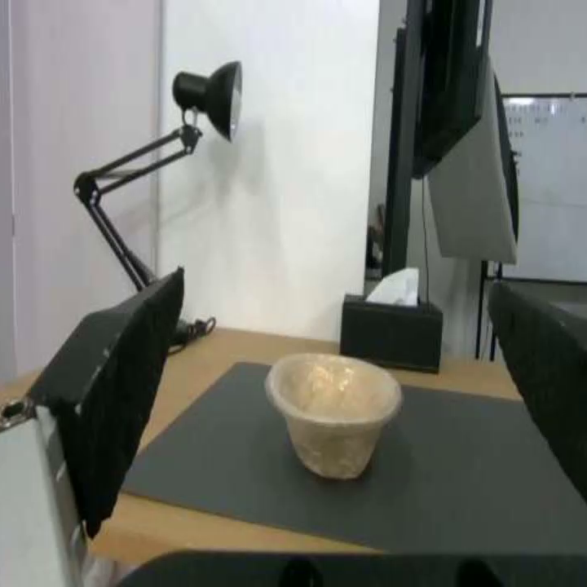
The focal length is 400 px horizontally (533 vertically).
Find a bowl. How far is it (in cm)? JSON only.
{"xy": [336, 402], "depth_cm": 51.1}
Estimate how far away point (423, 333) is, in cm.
77.5
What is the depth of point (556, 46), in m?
2.728
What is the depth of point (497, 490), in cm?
42.1
